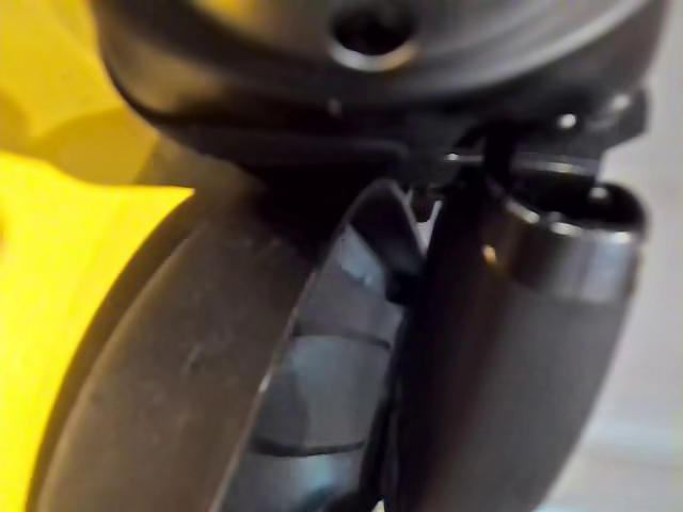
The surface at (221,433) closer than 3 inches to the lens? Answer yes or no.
Yes.
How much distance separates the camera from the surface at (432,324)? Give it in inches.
Depth: 2.4 inches.
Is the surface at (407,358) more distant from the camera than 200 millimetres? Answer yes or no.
No.
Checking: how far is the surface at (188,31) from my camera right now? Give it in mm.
I'd say 40 millimetres.
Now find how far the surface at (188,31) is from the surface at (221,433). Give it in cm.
Roughly 5.5 centimetres in a straight line.
